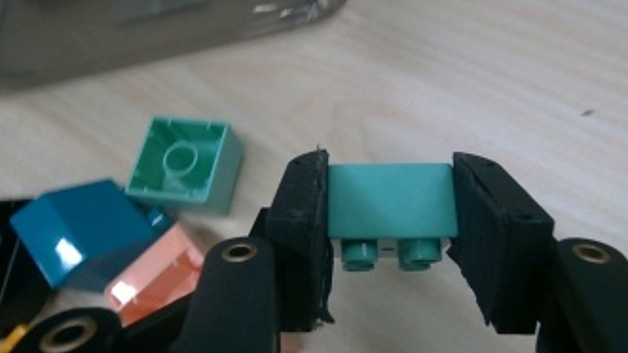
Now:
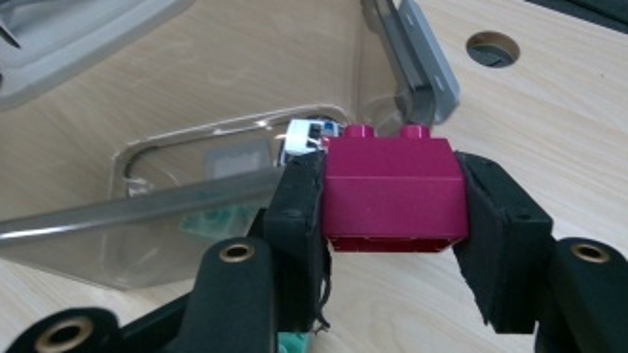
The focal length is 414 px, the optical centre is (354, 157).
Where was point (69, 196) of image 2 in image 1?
out of view
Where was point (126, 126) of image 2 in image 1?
out of view
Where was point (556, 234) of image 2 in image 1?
[613, 13]
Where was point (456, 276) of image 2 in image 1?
[461, 68]
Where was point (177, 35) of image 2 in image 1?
out of view
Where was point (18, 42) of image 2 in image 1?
out of view
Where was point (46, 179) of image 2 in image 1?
out of view
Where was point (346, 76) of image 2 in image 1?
out of view
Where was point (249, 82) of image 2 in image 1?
out of view
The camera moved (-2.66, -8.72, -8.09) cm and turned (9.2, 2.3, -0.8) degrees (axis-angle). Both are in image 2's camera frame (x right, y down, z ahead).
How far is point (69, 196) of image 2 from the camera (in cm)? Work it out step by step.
In image 1: out of view, so can't triangulate
Depth by eye ≈ 29.7 cm
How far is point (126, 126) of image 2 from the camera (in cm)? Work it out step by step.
In image 1: out of view, so can't triangulate
Depth by eye ≈ 33.4 cm
